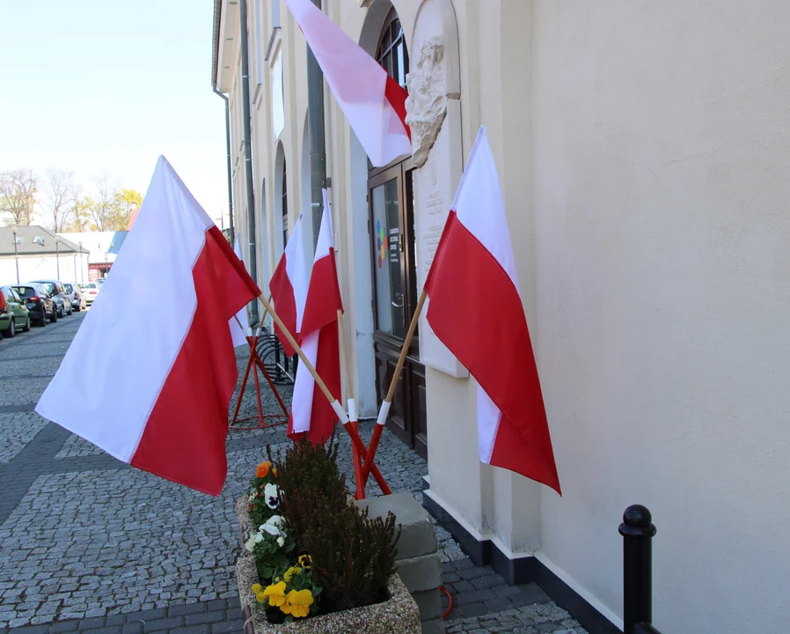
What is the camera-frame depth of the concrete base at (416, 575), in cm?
324.4
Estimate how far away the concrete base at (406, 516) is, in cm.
325.8
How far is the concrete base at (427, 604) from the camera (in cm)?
328.9
